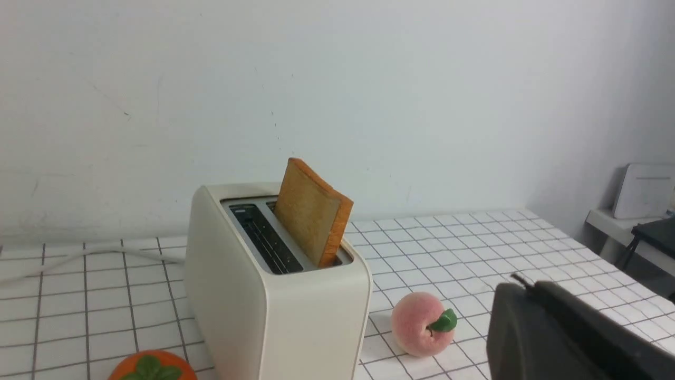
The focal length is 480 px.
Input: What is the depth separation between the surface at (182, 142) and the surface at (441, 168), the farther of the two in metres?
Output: 0.236
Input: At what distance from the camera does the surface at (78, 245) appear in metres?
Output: 0.686
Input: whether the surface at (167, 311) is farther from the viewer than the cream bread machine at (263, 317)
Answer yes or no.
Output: Yes.
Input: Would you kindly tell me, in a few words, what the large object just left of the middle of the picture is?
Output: A white toaster
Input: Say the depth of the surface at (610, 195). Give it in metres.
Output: 1.226
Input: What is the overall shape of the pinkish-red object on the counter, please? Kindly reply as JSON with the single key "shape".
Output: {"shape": "round"}
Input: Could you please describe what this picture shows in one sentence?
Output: A white toaster with a slice of bread sticking out of it stands on a white tiled counter, with two reddish, round objects with green parts nearby and a dark gripper at the right.
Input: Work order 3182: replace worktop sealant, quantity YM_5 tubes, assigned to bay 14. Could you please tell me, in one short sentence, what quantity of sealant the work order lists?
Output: The work order lists YM_5 tubes of sealant.
